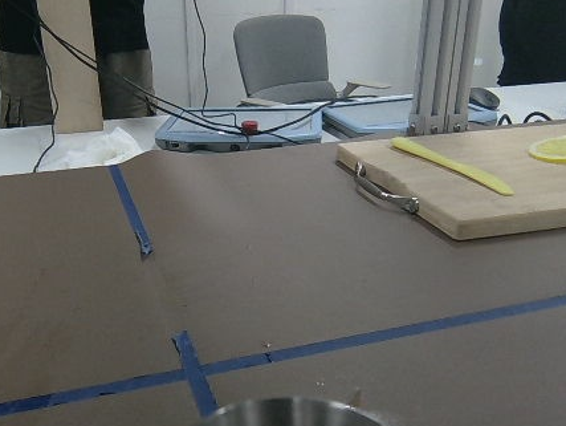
farther from viewpoint the point at [32, 178] vs the point at [23, 381]:
point at [32, 178]
nearer item, the point at [520, 378] vs the point at [131, 51]:
point at [520, 378]
the point at [32, 178] ↔ the point at [520, 378] distance (cm):
50.7
nearer to lens (the point at [113, 125] / the point at [383, 307]):
point at [383, 307]
measured depth of the point at [104, 389] (cm):
30.9
the point at [131, 51]–the point at [104, 389] distance (cm):
135.8
